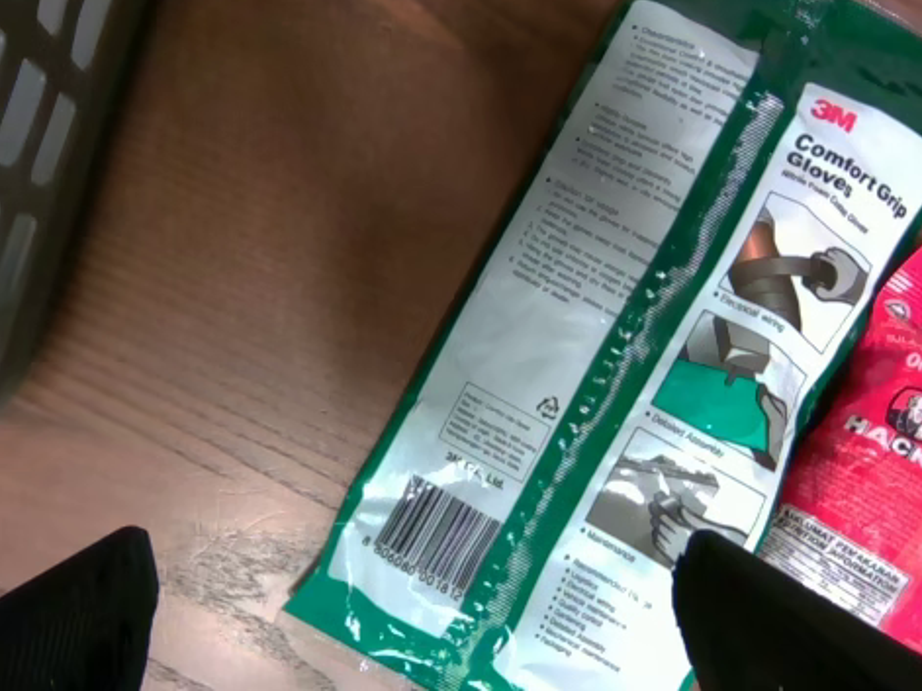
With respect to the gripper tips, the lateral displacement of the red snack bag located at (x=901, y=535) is 6.5 inches right.
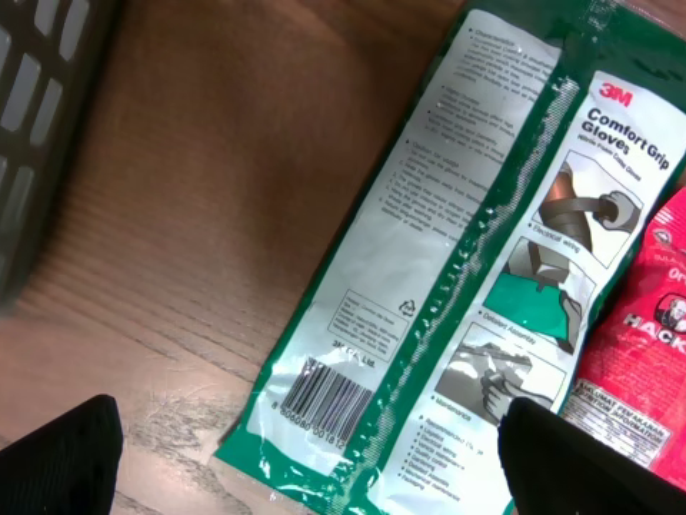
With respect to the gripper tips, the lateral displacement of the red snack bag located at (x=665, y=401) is 6.5 inches right.
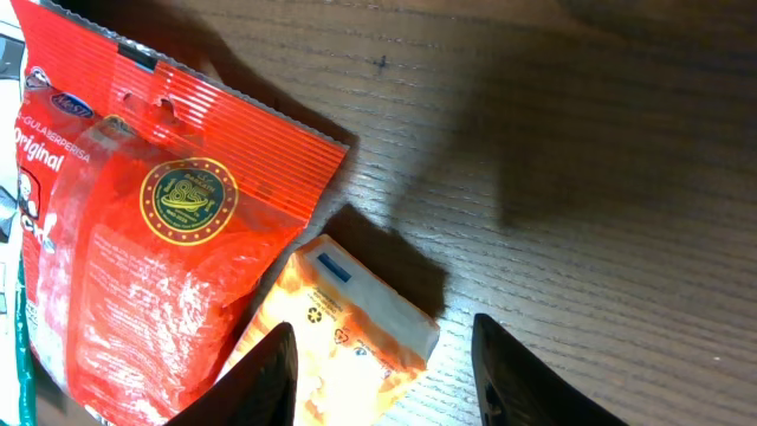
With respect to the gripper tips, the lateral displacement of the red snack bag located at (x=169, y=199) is 2.4 inches left.
